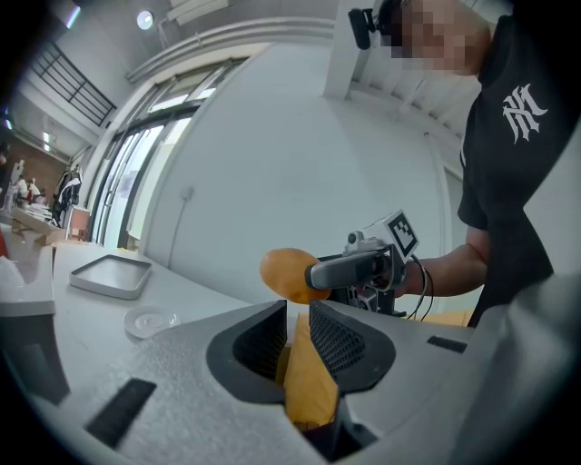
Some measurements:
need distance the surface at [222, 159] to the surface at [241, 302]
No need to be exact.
~91 cm
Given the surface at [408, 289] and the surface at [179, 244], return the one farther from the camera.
The surface at [179, 244]
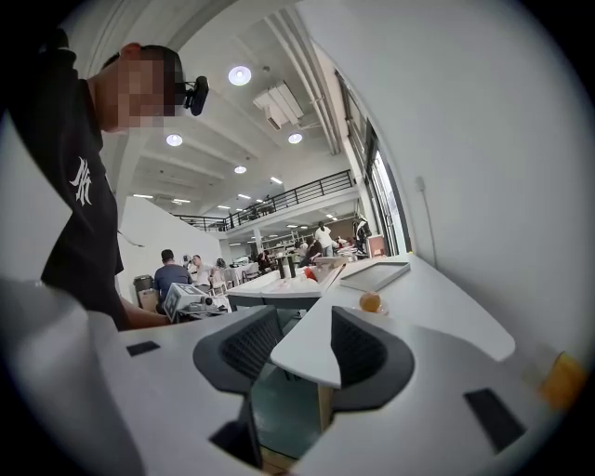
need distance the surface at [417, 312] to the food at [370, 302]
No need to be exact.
~16 cm
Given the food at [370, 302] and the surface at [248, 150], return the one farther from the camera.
The surface at [248, 150]
